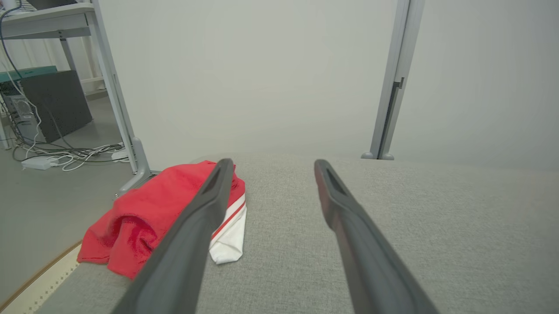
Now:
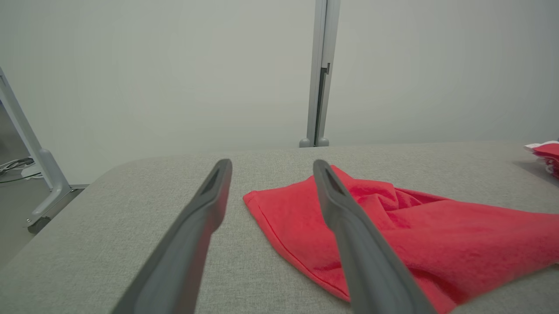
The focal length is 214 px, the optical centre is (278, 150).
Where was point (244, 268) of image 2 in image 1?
[328, 258]
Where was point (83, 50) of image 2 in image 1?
[181, 57]
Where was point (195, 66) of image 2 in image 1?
[271, 75]
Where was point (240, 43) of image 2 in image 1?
[316, 56]
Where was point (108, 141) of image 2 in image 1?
[188, 136]
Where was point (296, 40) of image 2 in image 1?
[371, 54]
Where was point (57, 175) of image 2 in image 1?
[142, 161]
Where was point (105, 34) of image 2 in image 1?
[201, 44]
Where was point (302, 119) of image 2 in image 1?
[367, 132]
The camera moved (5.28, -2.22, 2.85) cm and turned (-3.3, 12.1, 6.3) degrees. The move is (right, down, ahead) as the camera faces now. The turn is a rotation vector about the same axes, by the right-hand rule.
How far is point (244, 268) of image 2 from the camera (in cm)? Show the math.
Same point in image 1: (328, 258)
Lens distortion: small
Corrected for the turn = (328, 258) rotated by (3.3, -12.1, -6.3) degrees = (291, 237)
Shift in x = 291 − 244 = 47 px
Pixels from centre = 291 − 278 = 13 px
Depth = (focal length × move right − pixels from centre × move ahead) ÷ shift = (214 × 5.28 − 13 × 2.85) ÷ 47 = (1129.92 − 37.05) ÷ 47 = 1092.87 ÷ 47 = 23.3 cm
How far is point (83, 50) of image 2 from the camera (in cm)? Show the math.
Same point in image 1: (181, 57)
Lens distortion: too large to triangulate
Estimated depth ≈ 59.1 cm
